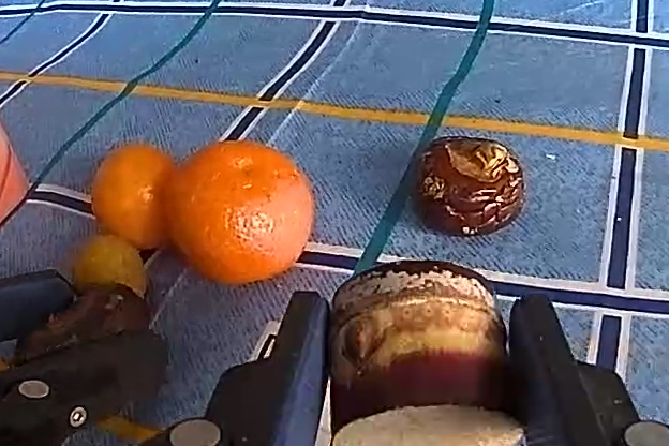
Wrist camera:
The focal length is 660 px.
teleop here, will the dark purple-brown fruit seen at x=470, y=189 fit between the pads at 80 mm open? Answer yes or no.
yes
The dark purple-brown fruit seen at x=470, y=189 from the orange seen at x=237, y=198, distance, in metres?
approx 0.071 m
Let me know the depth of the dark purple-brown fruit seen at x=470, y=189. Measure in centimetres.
Somewhere near 20.5 cm.
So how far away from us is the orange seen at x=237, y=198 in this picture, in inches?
Around 7.4 in.
